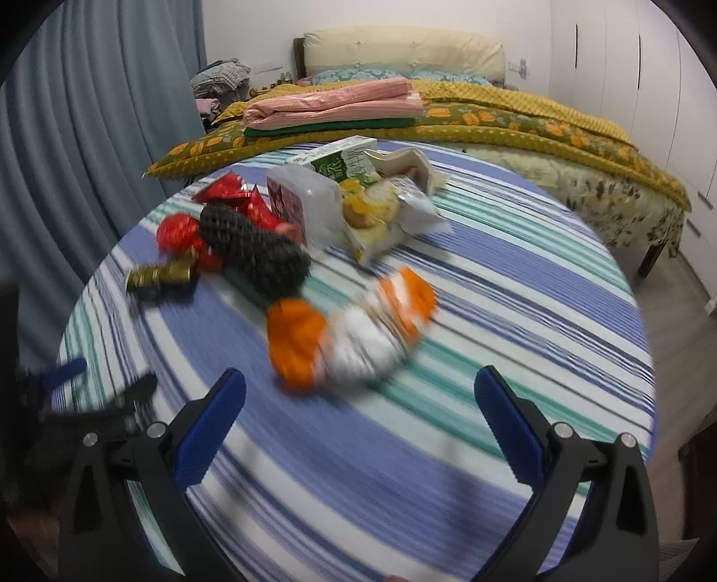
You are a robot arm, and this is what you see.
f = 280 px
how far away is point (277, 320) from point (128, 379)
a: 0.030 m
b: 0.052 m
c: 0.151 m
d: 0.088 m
c
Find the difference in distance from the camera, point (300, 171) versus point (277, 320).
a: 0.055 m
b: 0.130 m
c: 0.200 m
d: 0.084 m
d
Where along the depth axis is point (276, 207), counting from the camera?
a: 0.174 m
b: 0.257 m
b
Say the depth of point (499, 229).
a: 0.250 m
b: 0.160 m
a
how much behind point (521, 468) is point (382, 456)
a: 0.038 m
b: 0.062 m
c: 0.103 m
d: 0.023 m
b
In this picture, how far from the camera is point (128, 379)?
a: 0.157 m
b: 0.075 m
a
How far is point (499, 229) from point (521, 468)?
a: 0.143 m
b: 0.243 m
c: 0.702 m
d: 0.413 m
b
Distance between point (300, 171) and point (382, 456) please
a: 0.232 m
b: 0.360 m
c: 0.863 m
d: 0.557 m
a
